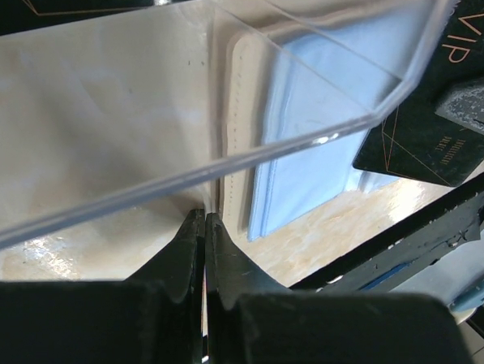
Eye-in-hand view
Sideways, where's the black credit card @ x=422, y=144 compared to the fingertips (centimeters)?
9.9 cm to the right.
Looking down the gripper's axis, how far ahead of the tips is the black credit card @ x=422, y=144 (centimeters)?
Approximately 3.2 cm.
